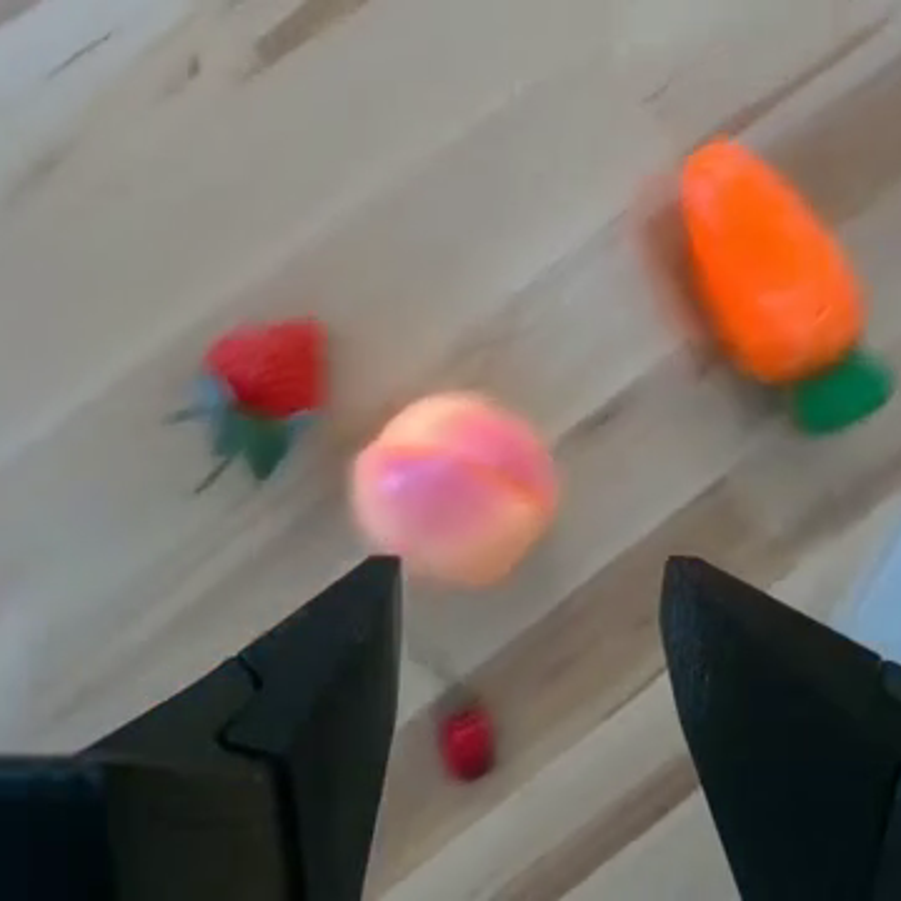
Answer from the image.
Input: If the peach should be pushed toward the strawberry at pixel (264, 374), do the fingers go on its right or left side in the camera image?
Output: right
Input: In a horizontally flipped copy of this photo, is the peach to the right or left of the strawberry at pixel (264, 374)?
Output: left
